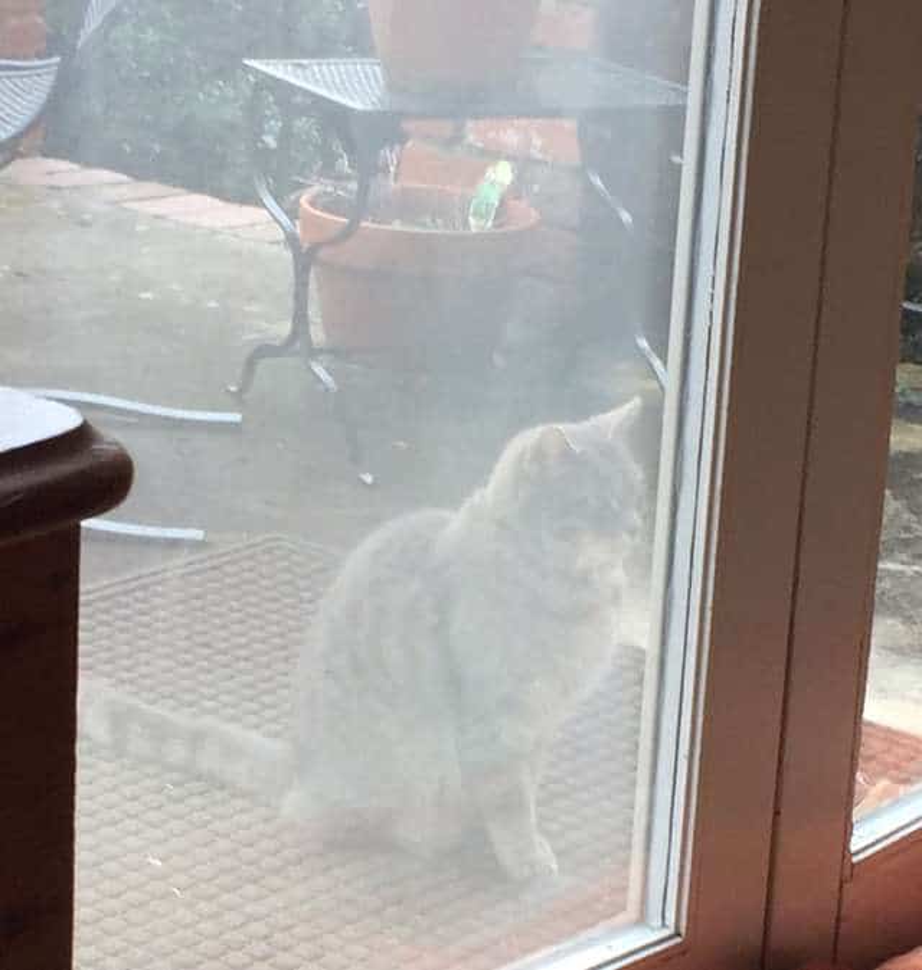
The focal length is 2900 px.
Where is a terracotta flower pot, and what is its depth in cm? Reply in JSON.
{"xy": [418, 274], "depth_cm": 442.6}
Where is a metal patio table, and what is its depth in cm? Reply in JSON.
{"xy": [383, 128], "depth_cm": 428.3}
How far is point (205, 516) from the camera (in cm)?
422.3
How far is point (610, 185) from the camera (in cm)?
458.7
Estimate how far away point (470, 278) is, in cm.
448.7
